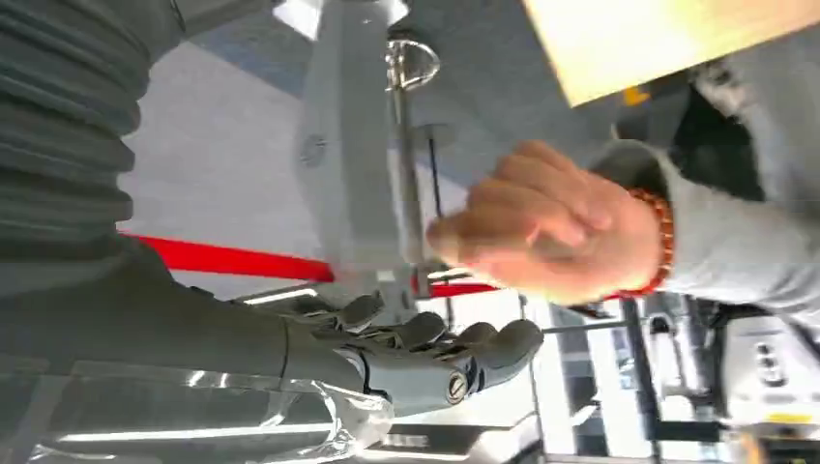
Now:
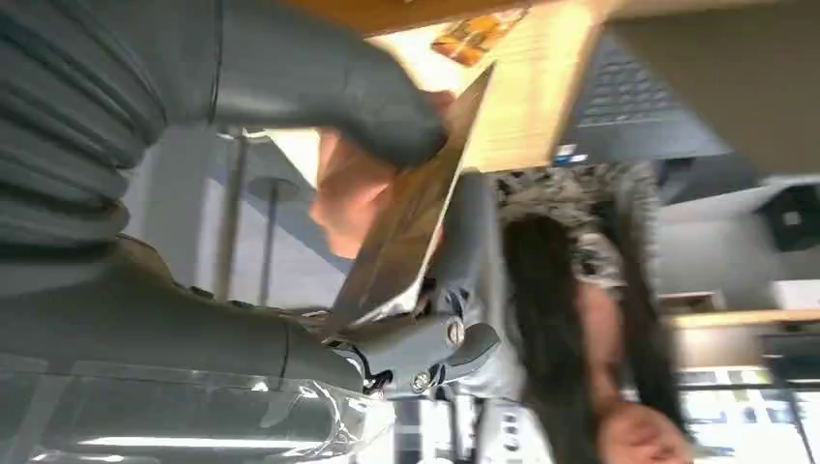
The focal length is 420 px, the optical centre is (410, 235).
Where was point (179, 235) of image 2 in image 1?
[377, 198]
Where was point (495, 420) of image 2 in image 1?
[740, 352]
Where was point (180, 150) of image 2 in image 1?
[358, 112]
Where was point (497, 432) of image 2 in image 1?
[746, 365]
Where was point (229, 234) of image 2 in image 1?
[411, 189]
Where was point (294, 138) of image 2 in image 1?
[566, 36]
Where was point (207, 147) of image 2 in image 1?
[379, 103]
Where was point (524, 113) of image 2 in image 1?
out of view
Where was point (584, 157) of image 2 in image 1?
out of view
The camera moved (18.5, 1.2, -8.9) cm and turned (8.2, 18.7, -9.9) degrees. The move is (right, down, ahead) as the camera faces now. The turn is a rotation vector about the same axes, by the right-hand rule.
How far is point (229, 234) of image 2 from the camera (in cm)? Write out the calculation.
Match in image 1: (411, 189)
Lens distortion: small
With the camera's turn undone = (411, 189) rotated by (-8.2, -18.7, 9.9) degrees = (273, 237)
Shift in x = 273 − 229 = 44 px
Pixels from centre = 273 − 410 = -137 px
Depth = (focal length × move right − pixels from centre × move ahead) / shift = (420 × 18.5 − (-137) × (-8.9)) / 44 = (7770 − 1219.3) / 44 = 6550.7 / 44 = 148.9 cm
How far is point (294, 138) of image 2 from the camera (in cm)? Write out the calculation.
Match in image 1: (566, 36)
Lens distortion: small
With the camera's turn undone = (566, 36) rotated by (-8.2, -18.7, 9.9) degrees = (442, 131)
Shift in x = 442 − 294 = 148 px
Pixels from centre = 442 − 410 = 32 px
Depth = (focal length × move right − pixels from centre × move ahead) / shift = (420 × 18.5 − 32 × (-8.9)) / 148 = (7770 − (-284.8)) / 148 = 8054.8 / 148 = 54.4 cm
